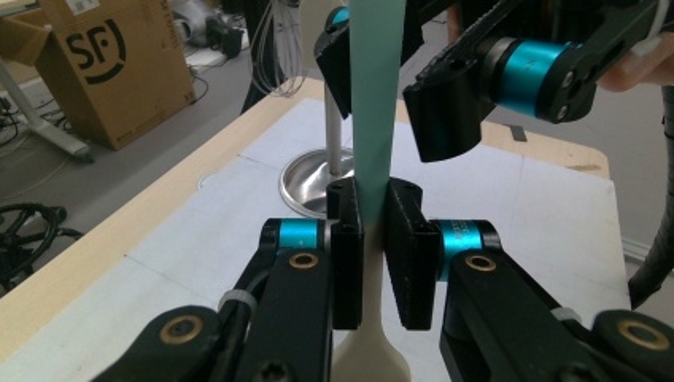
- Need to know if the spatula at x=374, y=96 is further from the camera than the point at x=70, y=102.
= No.
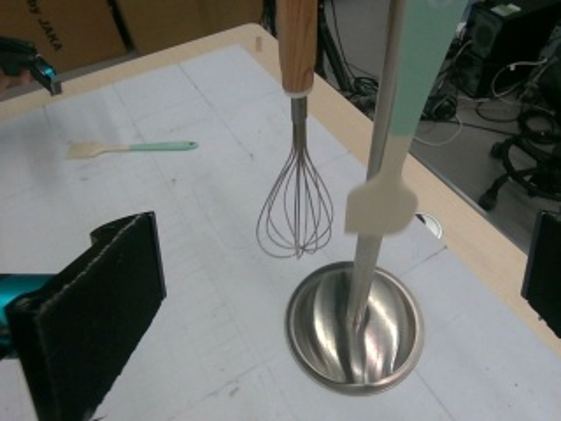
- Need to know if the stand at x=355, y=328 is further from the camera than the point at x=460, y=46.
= No.
